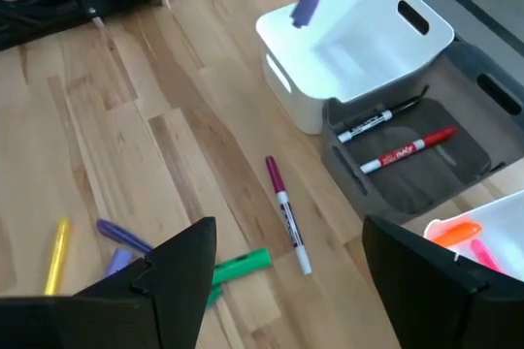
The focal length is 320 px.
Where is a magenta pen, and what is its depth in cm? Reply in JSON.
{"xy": [285, 210], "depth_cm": 34.1}
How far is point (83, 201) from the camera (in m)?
0.358
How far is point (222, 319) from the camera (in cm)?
30.3
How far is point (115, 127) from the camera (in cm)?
40.1
